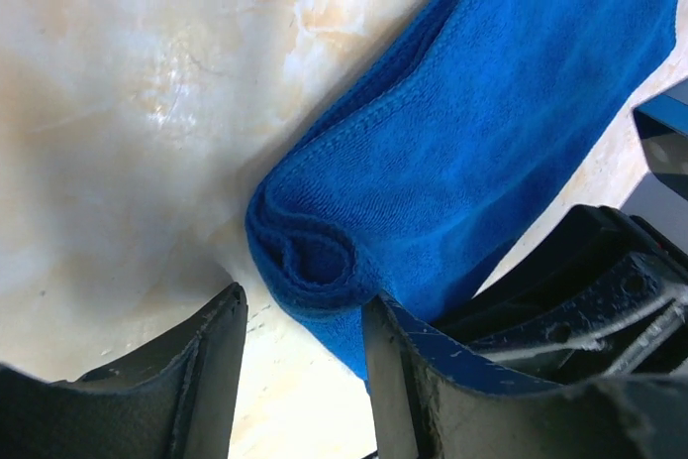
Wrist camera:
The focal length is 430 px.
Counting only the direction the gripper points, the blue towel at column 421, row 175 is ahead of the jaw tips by 46 mm.
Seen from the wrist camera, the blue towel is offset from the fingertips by 47 mm to the right.
